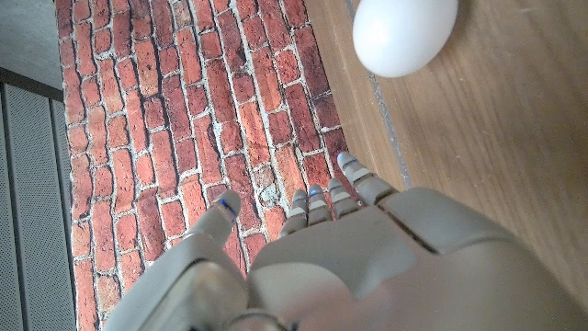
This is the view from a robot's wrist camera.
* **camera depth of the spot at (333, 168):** 52 cm
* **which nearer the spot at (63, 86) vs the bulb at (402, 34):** The bulb at (402, 34)
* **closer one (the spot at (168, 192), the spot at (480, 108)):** The spot at (480, 108)
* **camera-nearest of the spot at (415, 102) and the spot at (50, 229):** The spot at (415, 102)
